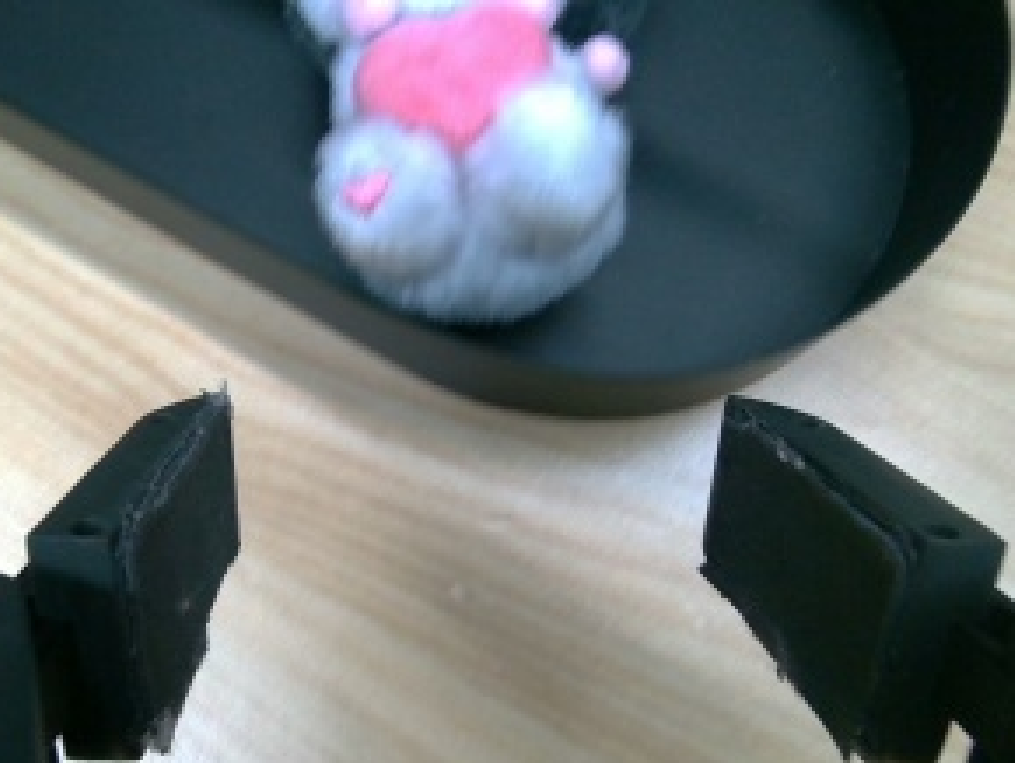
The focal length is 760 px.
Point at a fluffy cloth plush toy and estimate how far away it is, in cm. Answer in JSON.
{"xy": [470, 162], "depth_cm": 11.8}
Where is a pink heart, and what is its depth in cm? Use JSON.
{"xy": [442, 71], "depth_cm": 11.8}
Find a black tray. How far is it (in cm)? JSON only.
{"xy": [817, 106], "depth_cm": 17.2}
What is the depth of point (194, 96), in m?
0.177
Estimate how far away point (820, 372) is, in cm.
15.8
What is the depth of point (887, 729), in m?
0.073
